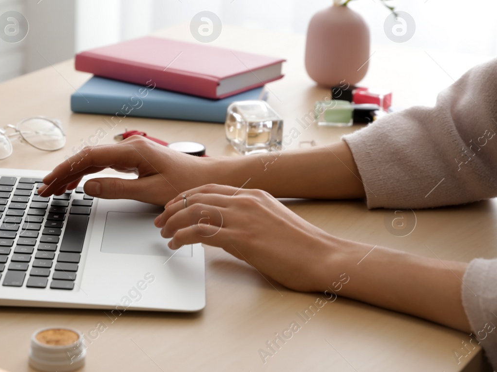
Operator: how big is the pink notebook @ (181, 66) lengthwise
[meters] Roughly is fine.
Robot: ~0.21 m
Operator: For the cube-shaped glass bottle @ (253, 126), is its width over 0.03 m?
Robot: Yes
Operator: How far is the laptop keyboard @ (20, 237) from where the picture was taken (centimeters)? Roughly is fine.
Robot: ~82 cm
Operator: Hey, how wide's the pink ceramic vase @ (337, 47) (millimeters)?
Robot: ~83 mm
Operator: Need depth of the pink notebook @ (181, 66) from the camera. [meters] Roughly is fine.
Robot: ~1.12 m
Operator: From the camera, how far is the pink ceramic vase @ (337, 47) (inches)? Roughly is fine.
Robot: ~45 in
